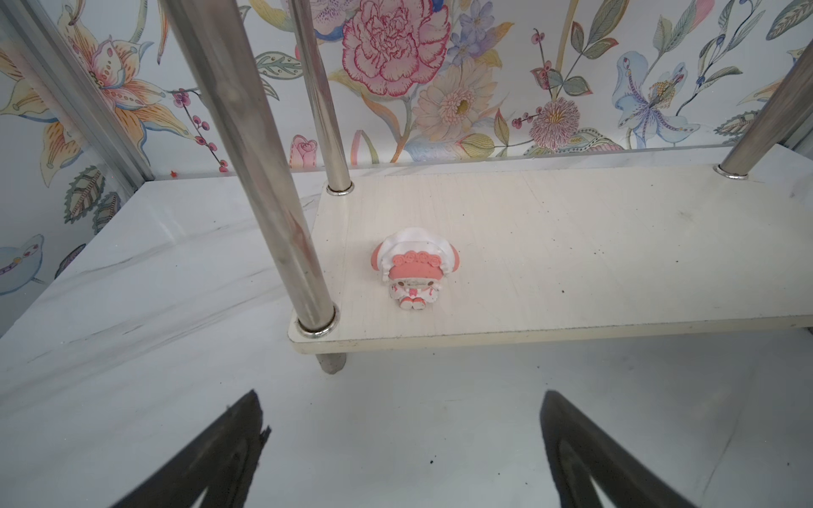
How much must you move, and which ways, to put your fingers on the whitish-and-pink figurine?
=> Should be 1 centimetre to the right, 0 centimetres up and 10 centimetres forward.
